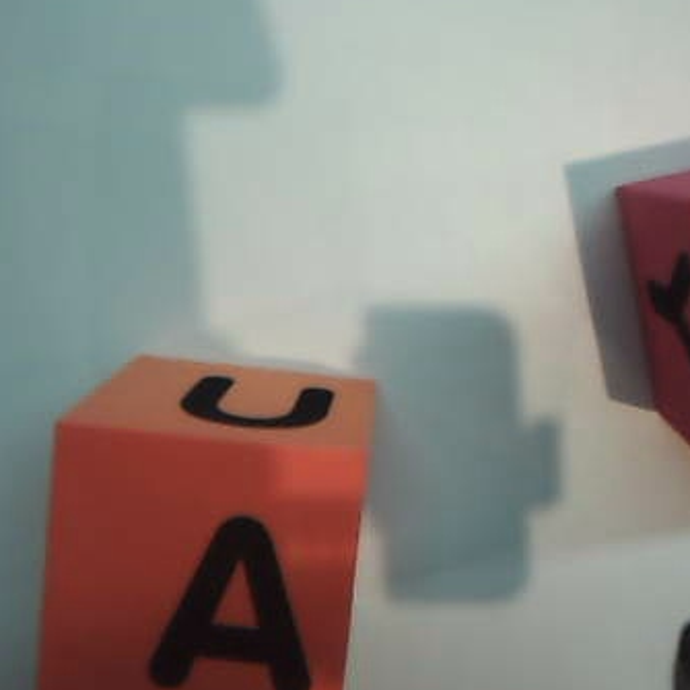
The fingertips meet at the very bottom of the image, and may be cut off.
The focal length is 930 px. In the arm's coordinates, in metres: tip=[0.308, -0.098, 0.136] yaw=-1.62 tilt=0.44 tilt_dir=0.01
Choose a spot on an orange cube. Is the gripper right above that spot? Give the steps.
Orange cube: at (207, 495)
Spot straight below the gripper: (344, 492)
Offset right in the image ≈ -0.022 m
Offset up in the image ≈ -0.001 m
Image right, in the arm's axes = (cos(yaw), sin(yaw)) = (cos(-1.62), sin(-1.62)) = (-0.049, -0.999)
Image up, in the arm's axes = (-sin(yaw), cos(yaw)) = (0.999, -0.049)
Move = offset right × image right + offset up × image up = -0.022 × (-0.049, -0.999) + (-0.001) × (0.999, -0.049) = (0.000, 0.022) m
New position = tip + move = (0.308, -0.098) + (0.000, 0.022) = (0.308, -0.076) m
Length of the move = √(0.000² + 0.022²) = 0.022 m
Lined up (within 0.02 m)? 0.022 ≥ 0.02, so no
